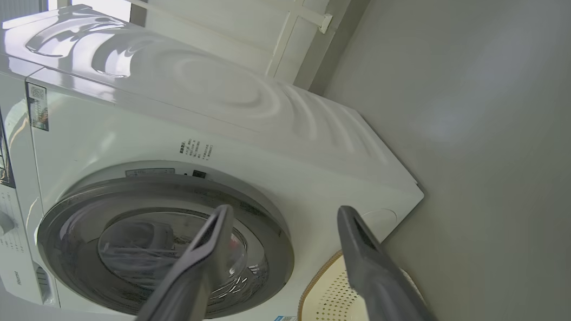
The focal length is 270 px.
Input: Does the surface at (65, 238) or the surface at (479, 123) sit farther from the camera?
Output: the surface at (479, 123)
